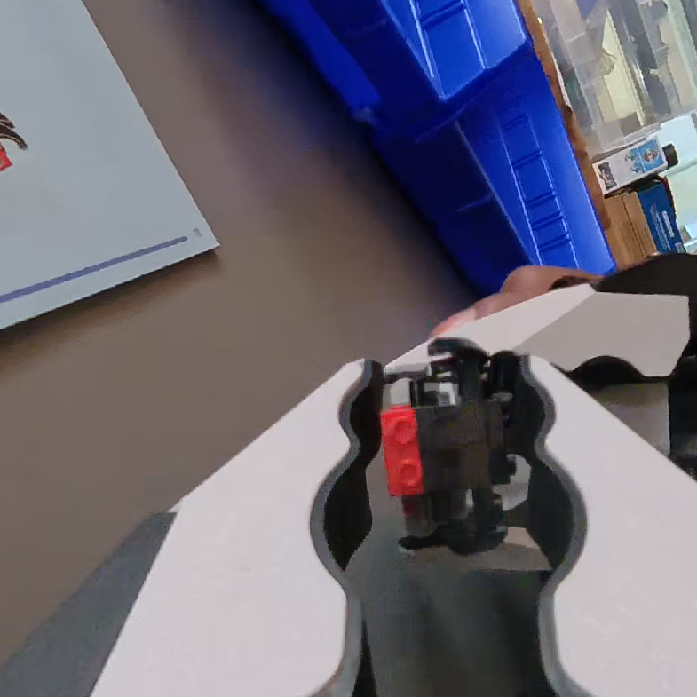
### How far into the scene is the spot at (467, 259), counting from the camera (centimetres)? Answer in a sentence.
The spot at (467, 259) has a depth from the camera of 50.4 cm.

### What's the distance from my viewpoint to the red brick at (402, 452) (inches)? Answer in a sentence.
The red brick at (402, 452) lies at roughly 5.0 in from the camera.

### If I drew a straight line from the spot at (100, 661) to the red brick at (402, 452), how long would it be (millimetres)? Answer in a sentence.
In the real scene, the spot at (100, 661) and the red brick at (402, 452) are separated by 64 mm, point to point.

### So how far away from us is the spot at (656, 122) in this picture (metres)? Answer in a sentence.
The camera is separated from the spot at (656, 122) by 1.654 m.

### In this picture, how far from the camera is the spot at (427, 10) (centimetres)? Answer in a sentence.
Measured from the camera, the spot at (427, 10) is 41.9 cm away.

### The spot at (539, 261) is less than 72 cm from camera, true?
Yes.

